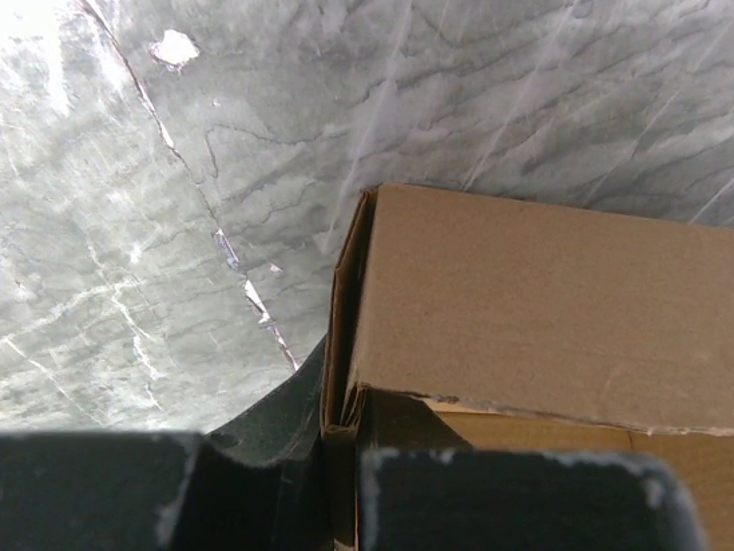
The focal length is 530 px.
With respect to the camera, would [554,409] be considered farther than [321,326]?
No

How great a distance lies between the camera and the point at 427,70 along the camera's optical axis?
0.312 ft

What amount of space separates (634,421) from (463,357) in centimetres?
3.0

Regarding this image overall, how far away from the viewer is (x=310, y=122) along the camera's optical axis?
0.329ft

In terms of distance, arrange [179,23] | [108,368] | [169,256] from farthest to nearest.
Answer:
[108,368] > [169,256] > [179,23]

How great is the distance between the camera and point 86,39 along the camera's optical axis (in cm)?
8.0

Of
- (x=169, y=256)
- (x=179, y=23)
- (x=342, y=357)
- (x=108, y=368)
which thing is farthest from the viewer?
(x=108, y=368)

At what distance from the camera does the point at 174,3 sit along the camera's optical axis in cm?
7.8

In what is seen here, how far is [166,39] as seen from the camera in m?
0.08

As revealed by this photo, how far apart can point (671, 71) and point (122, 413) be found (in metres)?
0.19

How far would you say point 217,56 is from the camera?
8.6cm

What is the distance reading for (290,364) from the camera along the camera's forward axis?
0.18 meters

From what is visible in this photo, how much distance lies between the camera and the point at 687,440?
165 millimetres

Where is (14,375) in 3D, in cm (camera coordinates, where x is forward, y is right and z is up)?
(15.4, -10.4, -2.9)

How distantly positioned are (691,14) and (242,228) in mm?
99

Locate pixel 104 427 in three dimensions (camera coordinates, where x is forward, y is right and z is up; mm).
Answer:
(194, -97, -56)

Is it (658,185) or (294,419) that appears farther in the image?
(658,185)

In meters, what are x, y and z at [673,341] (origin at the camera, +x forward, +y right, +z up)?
(0.093, 0.055, -0.012)

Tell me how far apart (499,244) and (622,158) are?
0.146ft

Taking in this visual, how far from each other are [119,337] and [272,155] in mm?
79

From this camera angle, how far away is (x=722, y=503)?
0.503 feet

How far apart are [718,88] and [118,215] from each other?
0.431 feet

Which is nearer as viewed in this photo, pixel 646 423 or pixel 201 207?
pixel 646 423
